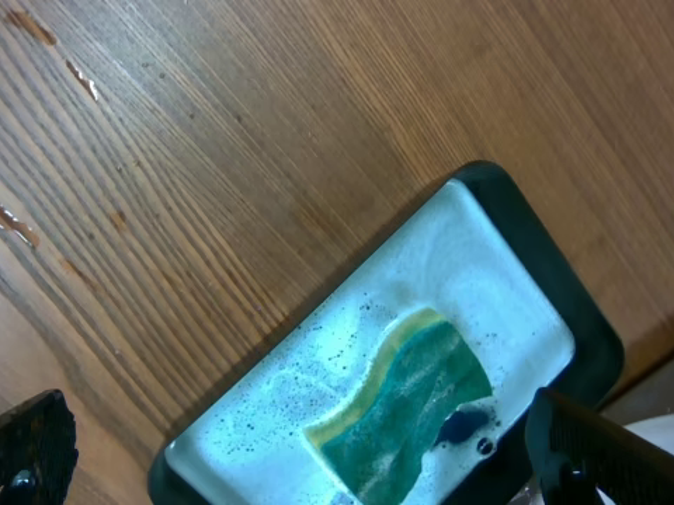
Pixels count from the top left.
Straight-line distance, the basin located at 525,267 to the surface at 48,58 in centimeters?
32.4
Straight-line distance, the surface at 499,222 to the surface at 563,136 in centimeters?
8.3
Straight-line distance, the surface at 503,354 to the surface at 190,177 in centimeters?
24.2
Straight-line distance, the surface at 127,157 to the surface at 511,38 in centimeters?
26.5
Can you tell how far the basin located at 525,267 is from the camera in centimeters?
32.9
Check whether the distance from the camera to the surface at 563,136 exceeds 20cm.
Yes
